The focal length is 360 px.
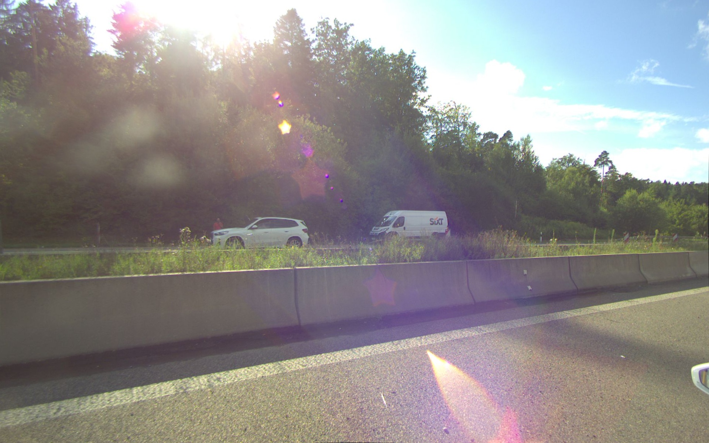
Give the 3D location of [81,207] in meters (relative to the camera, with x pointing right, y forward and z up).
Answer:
(-16.56, 21.85, 0.97)

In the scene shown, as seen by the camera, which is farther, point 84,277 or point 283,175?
point 283,175

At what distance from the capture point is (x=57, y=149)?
870 inches

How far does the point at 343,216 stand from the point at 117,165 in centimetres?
1600

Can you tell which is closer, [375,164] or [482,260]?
[482,260]

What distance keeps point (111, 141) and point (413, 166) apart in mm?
24349

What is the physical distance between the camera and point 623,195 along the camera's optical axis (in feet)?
188

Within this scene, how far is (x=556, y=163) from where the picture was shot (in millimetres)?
77948

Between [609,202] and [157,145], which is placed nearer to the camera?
[157,145]

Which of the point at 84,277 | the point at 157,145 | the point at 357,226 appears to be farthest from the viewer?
the point at 357,226

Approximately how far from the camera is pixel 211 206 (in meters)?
27.2

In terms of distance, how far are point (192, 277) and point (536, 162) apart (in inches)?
3129

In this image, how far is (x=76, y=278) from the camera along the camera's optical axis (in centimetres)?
402

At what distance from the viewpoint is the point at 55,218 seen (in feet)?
69.9

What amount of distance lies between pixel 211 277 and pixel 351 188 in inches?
1014

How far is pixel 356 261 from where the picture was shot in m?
6.12

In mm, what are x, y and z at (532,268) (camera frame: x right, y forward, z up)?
(3919, 8140, -946)

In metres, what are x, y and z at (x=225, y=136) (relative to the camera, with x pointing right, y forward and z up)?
(-8.66, 23.98, 5.55)

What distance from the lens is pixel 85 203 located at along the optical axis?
21724 mm

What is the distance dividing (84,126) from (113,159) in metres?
2.51

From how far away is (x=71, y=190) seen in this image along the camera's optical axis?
21.6m

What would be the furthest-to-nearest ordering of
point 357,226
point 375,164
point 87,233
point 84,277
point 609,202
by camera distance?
1. point 609,202
2. point 375,164
3. point 357,226
4. point 87,233
5. point 84,277

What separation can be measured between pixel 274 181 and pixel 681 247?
886 inches
